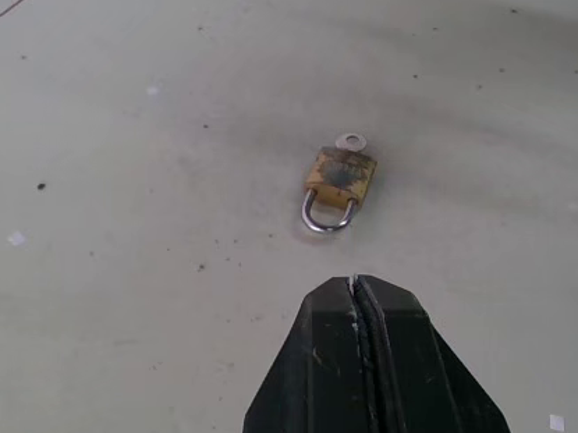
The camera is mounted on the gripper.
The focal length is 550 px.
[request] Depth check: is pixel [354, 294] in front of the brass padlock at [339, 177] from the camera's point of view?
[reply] Yes.
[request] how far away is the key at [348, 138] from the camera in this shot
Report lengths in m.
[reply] 0.242 metres.
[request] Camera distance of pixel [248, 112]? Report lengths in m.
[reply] 0.250 metres.
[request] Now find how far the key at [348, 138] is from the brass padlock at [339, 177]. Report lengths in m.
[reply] 0.033 metres.
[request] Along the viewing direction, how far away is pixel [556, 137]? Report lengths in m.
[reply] 0.248 metres.
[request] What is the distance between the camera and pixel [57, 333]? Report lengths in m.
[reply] 0.177 metres.
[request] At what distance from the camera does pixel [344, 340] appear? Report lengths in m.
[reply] 0.073 metres.
